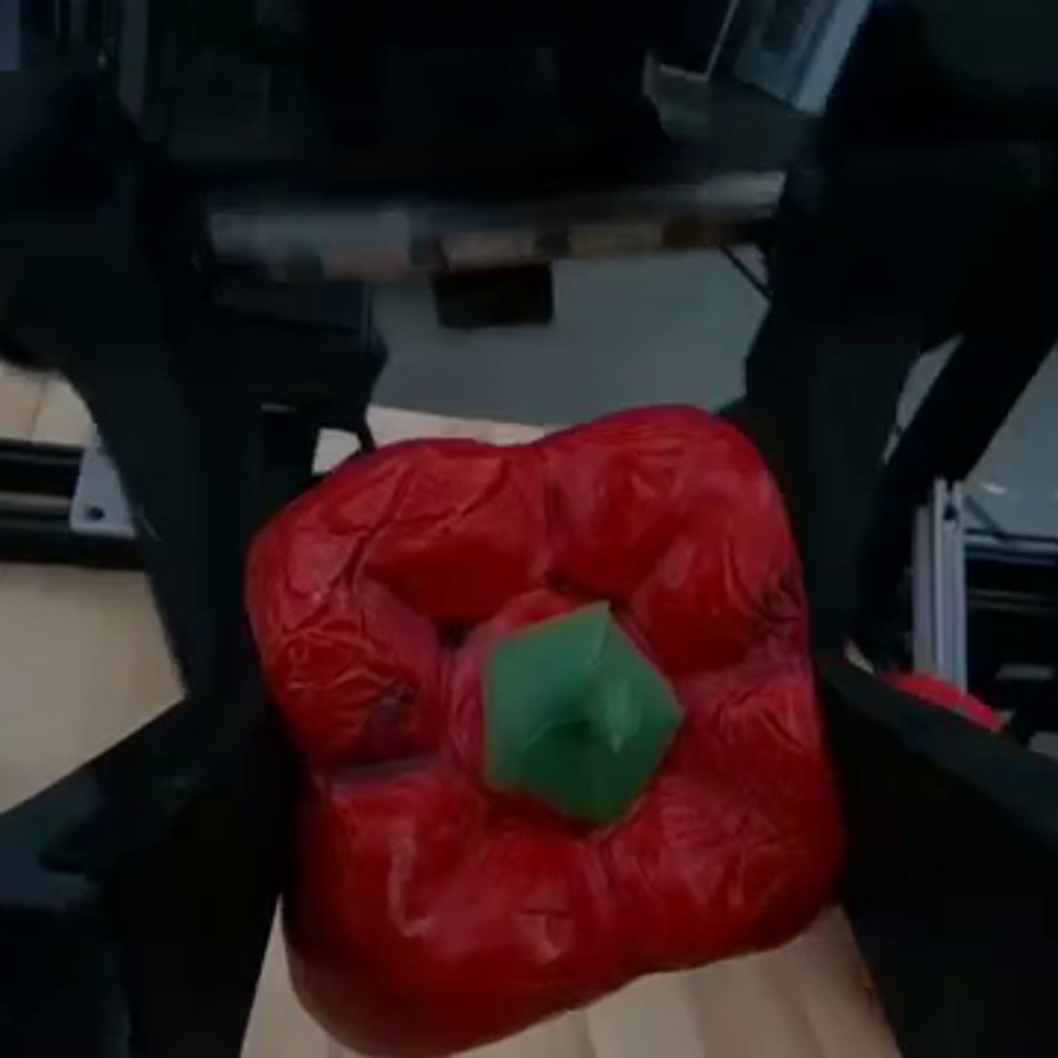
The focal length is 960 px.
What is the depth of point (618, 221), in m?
0.147
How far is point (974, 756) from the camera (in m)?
0.078
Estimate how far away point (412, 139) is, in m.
0.141
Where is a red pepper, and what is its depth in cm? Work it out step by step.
Position in the image: (527, 603)
Opposite edges: (497, 447), (582, 1002)
Apparent size = sqrt((582 - 497)^2 + (1002 - 447)^2) = 561 px
True size ≈ 5.5 cm
Distance = focal length * true size / apparent size = 960 * 5.5 / 561 = 9.4 cm
